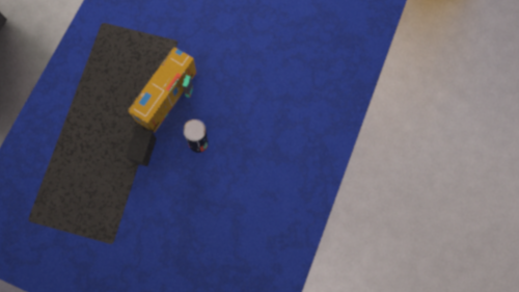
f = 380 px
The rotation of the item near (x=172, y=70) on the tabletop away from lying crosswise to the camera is 59°.
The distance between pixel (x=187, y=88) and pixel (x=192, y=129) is 15.1 cm.
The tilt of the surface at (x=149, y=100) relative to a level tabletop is 0°.
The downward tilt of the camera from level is 75°.
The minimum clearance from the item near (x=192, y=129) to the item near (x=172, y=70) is 9.2 cm.
